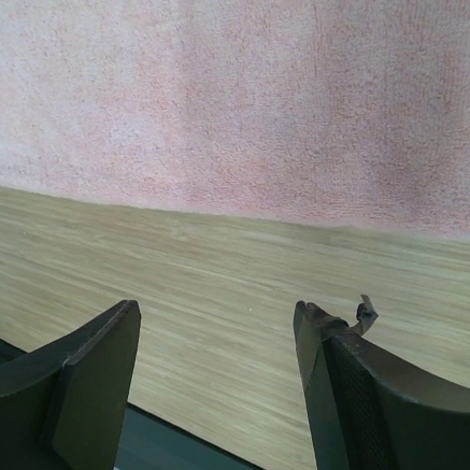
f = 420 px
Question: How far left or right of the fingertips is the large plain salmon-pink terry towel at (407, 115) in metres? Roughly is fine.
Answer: right 0.08 meters

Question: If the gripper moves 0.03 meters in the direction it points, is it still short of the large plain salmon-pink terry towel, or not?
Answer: yes

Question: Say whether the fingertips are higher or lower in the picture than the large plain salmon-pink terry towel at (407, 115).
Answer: lower

